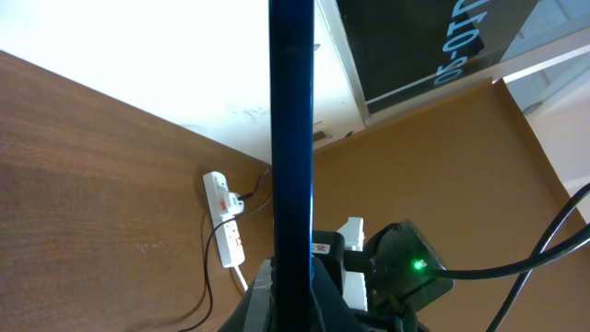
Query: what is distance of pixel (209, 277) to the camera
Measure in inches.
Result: 22.0 inches
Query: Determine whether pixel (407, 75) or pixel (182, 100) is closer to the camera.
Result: pixel (182, 100)
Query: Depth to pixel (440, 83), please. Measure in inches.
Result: 36.2 inches
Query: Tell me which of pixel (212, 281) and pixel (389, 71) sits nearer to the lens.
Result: pixel (212, 281)
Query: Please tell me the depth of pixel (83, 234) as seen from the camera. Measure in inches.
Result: 14.4 inches
